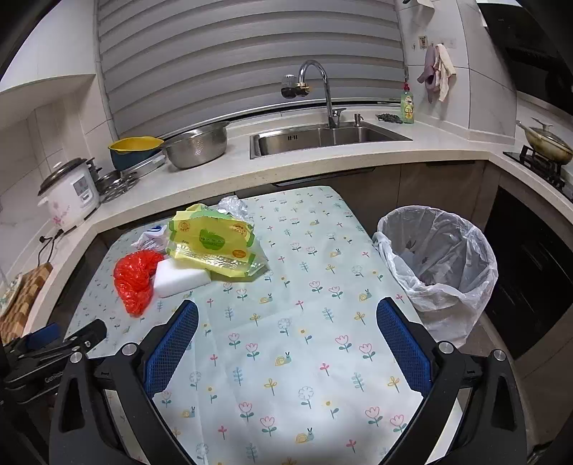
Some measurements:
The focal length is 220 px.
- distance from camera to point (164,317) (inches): 12
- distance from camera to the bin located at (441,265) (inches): 18
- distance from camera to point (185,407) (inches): 7
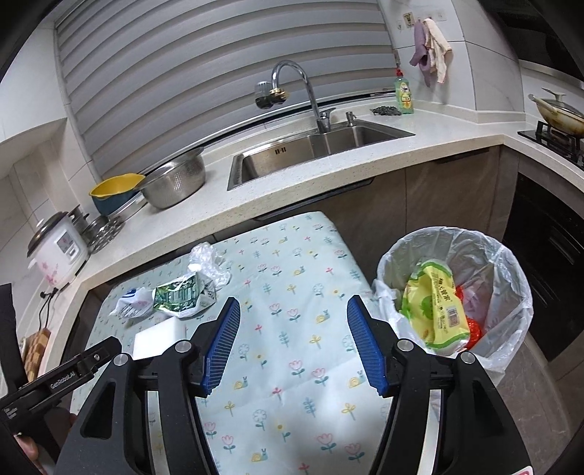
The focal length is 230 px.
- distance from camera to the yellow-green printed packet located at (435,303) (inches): 12
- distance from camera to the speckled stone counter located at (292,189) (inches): 19
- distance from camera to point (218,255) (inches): 17
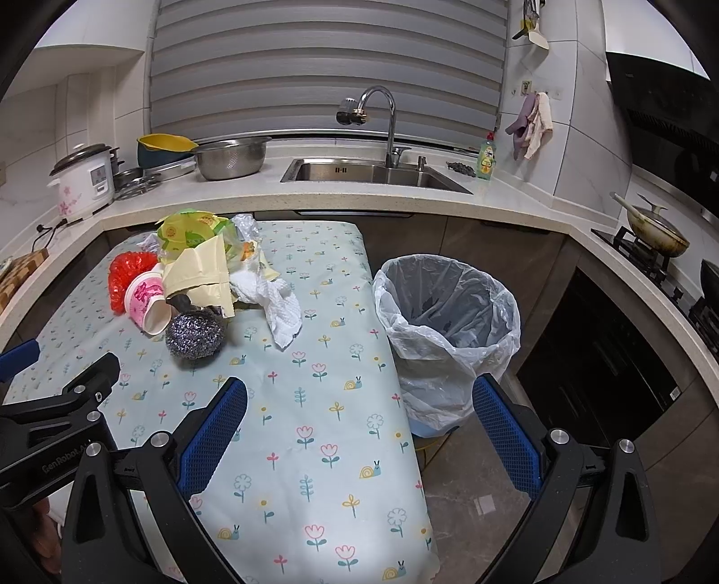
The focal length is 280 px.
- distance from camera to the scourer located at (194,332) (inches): 11
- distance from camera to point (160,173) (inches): 30
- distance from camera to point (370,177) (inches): 42
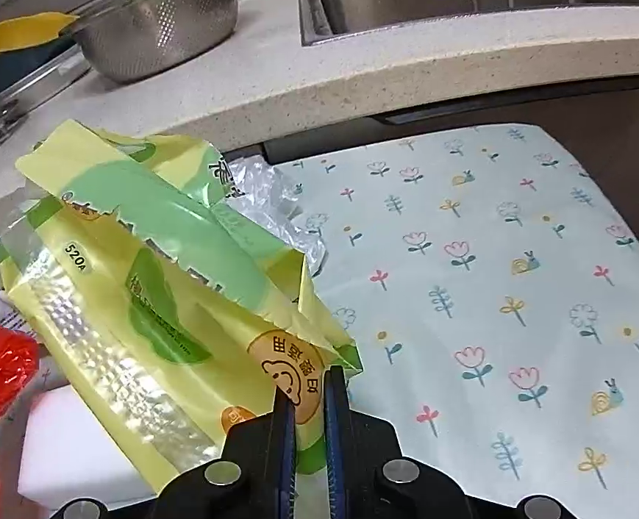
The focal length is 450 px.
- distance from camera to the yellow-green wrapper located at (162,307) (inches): 6
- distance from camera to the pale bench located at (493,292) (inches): 10
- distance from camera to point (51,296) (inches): 6
